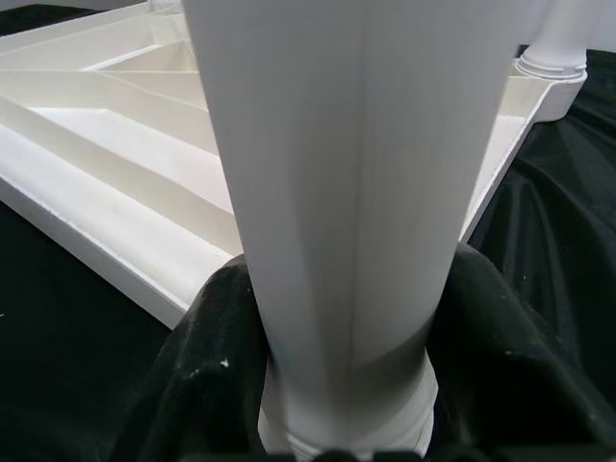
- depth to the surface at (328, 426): 0.08 meters
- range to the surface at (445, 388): 0.07 meters
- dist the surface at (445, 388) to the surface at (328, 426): 0.03 meters
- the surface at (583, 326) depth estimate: 0.18 meters
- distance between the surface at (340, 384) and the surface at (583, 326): 0.17 meters
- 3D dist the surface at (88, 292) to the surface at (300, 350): 0.14 meters
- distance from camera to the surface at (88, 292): 0.17 meters
